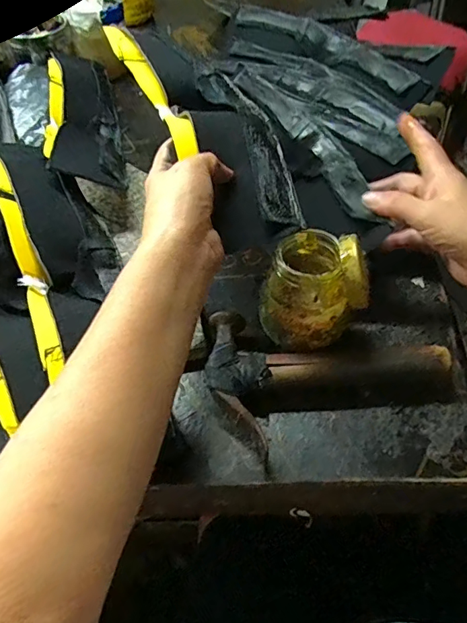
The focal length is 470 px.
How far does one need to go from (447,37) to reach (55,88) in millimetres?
1107

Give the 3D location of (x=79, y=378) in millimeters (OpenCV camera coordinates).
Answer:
(-83, 36, 254)

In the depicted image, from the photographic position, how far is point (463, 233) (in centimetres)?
33.2

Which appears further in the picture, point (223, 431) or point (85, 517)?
point (223, 431)

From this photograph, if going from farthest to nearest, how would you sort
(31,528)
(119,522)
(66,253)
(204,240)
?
(66,253)
(204,240)
(119,522)
(31,528)

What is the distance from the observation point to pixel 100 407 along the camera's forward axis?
246 millimetres

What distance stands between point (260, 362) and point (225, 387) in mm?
33

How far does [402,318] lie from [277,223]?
5.90 inches

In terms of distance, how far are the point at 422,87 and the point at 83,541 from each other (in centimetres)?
56.6

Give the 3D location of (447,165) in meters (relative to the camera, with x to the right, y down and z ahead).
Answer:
(0.167, -0.114, 0.367)

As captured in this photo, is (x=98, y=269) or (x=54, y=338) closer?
(x=54, y=338)

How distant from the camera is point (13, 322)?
1.223 ft

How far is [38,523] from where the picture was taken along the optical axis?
0.687 ft

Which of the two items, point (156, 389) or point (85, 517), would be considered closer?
point (85, 517)

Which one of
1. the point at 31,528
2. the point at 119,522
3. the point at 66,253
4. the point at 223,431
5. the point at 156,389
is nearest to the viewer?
the point at 31,528

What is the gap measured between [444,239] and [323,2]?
2.288 ft

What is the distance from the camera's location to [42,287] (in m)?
0.375

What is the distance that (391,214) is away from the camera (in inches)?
14.50

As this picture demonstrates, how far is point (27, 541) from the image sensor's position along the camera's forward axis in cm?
20.4

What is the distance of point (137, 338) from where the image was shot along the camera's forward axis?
267mm

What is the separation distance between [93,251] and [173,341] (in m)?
0.162

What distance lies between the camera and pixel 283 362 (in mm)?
355

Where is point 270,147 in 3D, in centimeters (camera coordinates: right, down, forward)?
(3.0, -13.1, 37.5)
